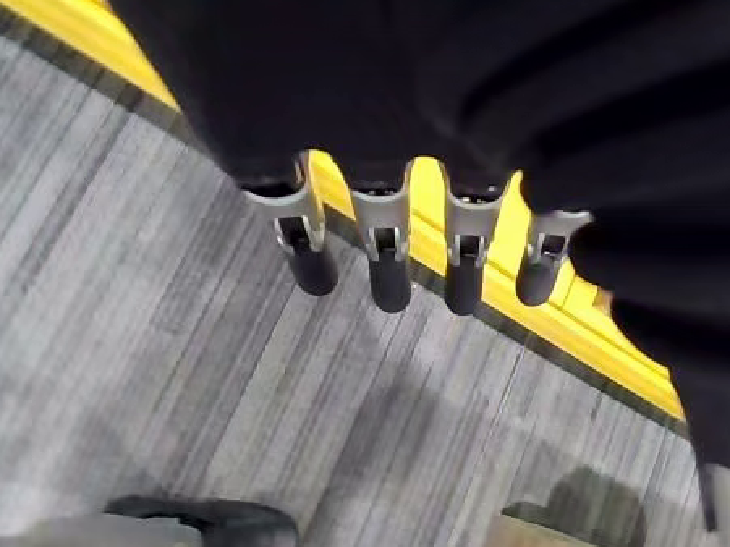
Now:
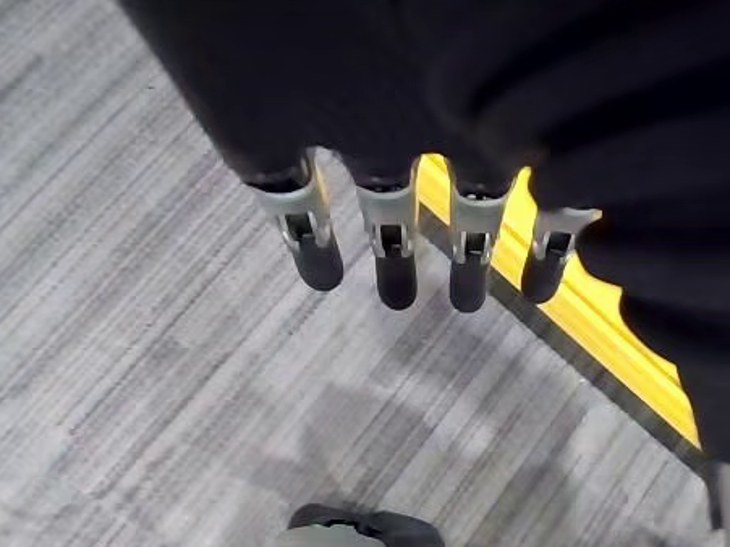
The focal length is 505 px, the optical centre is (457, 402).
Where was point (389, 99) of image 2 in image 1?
on the gripper
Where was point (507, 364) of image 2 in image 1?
hidden
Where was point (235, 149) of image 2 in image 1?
on the gripper
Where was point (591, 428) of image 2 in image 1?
[435, 334]
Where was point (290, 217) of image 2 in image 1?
on the gripper
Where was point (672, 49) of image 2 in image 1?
on the gripper
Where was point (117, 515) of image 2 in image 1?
out of view
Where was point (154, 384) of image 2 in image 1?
out of view
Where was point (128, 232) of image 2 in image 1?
out of view
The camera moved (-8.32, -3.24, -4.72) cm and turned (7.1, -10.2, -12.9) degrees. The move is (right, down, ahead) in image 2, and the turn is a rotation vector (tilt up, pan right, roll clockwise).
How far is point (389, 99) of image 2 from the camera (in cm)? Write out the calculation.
Match in image 1: it moves with the camera, so can't triangulate
Depth by eye ≈ 7.0 cm
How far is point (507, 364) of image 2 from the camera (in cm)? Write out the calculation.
Match in image 1: hidden, so can't triangulate
Depth by eye ≈ 64.7 cm
